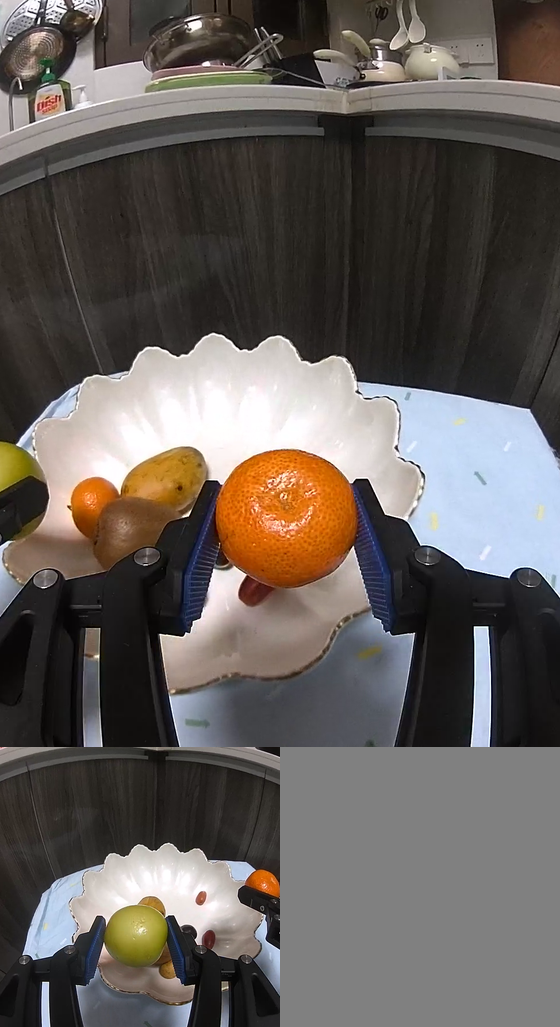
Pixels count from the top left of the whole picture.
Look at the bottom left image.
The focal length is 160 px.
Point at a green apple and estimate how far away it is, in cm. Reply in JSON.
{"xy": [136, 936], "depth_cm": 9.1}
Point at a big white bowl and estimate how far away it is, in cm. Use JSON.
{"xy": [162, 869], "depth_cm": 31.5}
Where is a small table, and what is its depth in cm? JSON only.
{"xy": [54, 910], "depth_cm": 26.8}
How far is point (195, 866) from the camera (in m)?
0.30
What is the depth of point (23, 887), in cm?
35.7
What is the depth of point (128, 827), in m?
0.54
